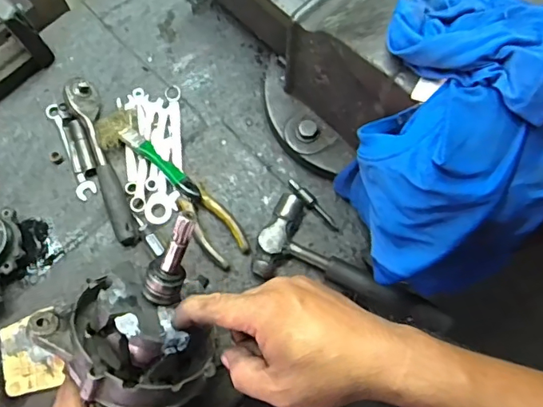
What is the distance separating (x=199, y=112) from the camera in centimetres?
71.5

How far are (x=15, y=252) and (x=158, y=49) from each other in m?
0.356

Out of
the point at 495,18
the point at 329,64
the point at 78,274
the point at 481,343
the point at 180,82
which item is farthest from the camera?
the point at 481,343

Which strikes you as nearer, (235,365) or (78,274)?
(235,365)

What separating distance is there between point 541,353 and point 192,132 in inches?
58.18

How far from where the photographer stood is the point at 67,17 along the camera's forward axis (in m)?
0.751

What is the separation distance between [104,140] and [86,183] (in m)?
0.067

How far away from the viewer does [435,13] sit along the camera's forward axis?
409 millimetres

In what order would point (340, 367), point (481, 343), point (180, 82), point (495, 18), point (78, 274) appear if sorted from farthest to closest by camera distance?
1. point (481, 343)
2. point (180, 82)
3. point (78, 274)
4. point (495, 18)
5. point (340, 367)

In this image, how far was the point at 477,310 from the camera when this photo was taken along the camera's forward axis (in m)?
1.739

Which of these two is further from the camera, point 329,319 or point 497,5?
point 497,5

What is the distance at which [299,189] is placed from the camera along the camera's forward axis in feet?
2.197

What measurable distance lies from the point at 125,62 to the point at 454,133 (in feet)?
1.703

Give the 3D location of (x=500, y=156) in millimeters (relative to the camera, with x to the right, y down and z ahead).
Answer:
(172, -36, 390)

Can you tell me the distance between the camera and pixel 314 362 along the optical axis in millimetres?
345

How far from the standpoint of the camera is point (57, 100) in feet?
2.338

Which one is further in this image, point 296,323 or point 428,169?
point 428,169

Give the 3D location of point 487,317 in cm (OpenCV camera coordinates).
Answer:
(70.6, 37.2, 172.1)

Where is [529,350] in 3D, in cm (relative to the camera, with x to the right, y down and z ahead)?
(81.7, 46.8, 168.2)

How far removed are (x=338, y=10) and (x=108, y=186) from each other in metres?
0.359

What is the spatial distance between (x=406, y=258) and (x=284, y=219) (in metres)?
0.191

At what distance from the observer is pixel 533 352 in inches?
65.84

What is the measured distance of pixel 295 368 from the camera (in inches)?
13.69
